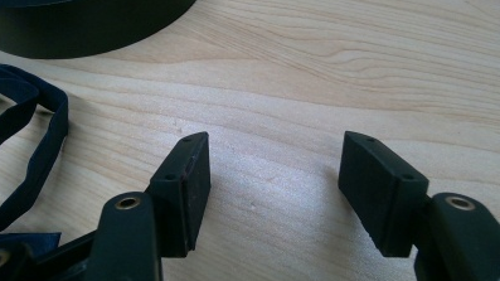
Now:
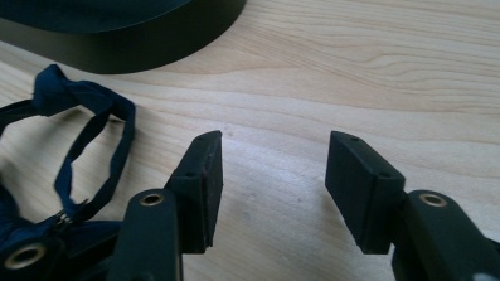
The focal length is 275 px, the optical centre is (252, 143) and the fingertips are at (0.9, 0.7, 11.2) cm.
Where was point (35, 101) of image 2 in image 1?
out of view
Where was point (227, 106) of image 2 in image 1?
[177, 99]
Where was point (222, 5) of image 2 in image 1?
out of view
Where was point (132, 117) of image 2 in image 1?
[64, 109]
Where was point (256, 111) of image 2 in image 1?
[209, 106]
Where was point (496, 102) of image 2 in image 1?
[450, 102]
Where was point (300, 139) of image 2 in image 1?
[255, 136]
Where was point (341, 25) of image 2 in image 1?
[303, 17]
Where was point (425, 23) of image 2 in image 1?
[385, 19]
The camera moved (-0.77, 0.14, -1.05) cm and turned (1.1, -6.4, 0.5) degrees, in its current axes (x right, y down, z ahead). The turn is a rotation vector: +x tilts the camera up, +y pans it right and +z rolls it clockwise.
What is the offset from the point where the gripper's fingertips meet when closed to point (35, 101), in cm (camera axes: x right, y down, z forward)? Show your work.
Same point in image 1: out of view, so can't triangulate
Depth by eye ~ 12.7 cm
Right of the camera = (x - centre x) * depth / focal length = (35 - 252) * 12.7 / 275 = -10.0 cm
Down from the camera = (y - centre y) * depth / focal length = (101 - 143) * 12.7 / 275 = -1.9 cm
From the fingertips = (right, down, depth) - fingertips = (-10.0, -1.9, 12.7) - (0.9, 0.7, 11.2) = (-10.9, -2.6, 1.5) cm
Between the fingers? no
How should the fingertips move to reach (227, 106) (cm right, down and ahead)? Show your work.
Same point in image 1: (177, 99)
Lens distortion: small
Corrected for the turn = (177, 99) rotated by (-1.1, 6.4, -0.5) degrees = (209, 106)
Disparity in x = 209 - 227 = -18 px
Pixels from centre = 209 - 252 = -43 px
Depth = (focal length * move right - pixels from centre * move ahead) / disparity = (275 * (-0.77) - (-43) * (-1.05)) / (-18) = (-211.75 - 45.15) / (-18) = -256.9 / (-18) = 14.3 cm
Right of the camera = (x - centre x) * depth / focal length = (227 - 252) * 14.3 / 275 = -1.3 cm
Down from the camera = (y - centre y) * depth / focal length = (106 - 143) * 14.3 / 275 = -1.9 cm
From the fingertips = (right, down, depth) - fingertips = (-1.3, -1.9, 14.3) - (0.9, 0.7, 11.2) = (-2.2, -2.6, 3.1) cm
Between the fingers? no
